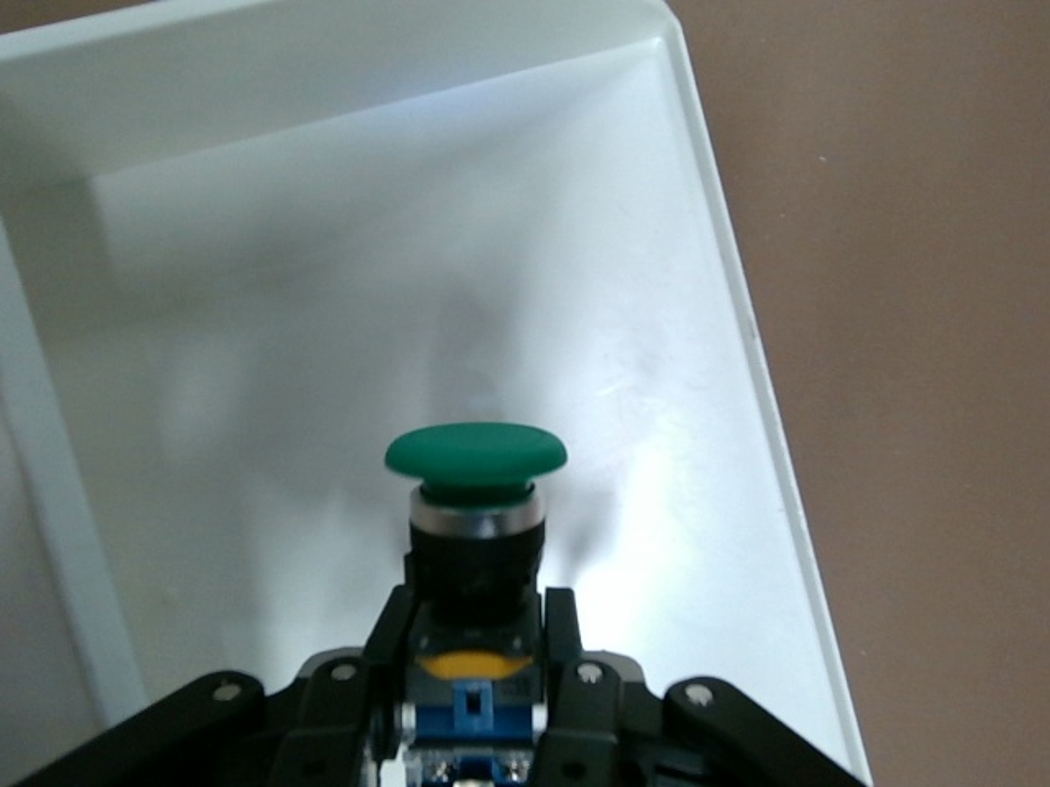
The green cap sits 5.4 in from the camera.
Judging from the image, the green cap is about 1.6 in long.
